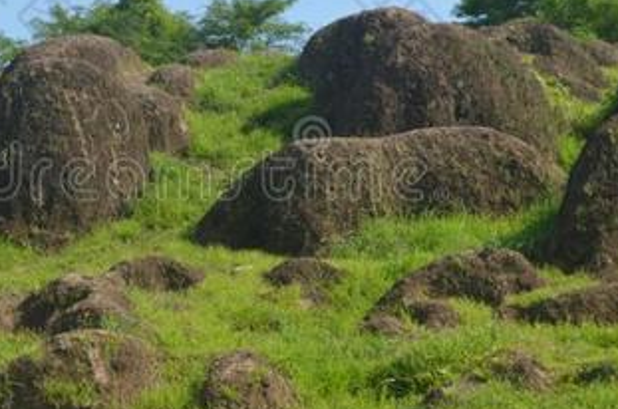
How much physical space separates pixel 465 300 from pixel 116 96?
782cm

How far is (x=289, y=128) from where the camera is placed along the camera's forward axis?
23.2 metres

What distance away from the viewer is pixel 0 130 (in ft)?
62.7

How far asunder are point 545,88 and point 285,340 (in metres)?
10.5

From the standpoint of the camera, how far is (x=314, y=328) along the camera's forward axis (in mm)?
13324

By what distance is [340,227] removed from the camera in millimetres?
16813

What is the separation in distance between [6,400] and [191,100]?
46.5 ft

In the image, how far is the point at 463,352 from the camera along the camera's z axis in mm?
11606

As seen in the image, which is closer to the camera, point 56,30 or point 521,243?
point 521,243

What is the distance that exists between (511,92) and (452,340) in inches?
380

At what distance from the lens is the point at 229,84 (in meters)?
25.8

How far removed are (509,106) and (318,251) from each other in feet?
17.8

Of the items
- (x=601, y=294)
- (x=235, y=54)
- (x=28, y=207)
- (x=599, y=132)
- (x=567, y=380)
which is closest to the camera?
(x=567, y=380)

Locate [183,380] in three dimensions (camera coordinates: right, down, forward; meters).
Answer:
(-0.98, 1.38, 11.31)

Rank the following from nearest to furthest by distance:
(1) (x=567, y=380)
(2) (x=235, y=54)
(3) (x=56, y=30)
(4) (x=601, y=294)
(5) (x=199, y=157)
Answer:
1. (1) (x=567, y=380)
2. (4) (x=601, y=294)
3. (5) (x=199, y=157)
4. (2) (x=235, y=54)
5. (3) (x=56, y=30)

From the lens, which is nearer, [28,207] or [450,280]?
[450,280]

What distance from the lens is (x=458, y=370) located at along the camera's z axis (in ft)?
37.3

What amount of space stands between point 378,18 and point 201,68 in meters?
6.50

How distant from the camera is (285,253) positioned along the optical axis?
54.8 ft

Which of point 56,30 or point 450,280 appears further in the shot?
point 56,30

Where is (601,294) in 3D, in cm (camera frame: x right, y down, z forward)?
(257, 80, 1301)

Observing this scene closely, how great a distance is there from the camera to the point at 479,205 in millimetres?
17663

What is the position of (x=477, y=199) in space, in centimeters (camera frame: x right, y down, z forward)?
(204, -6, 1768)
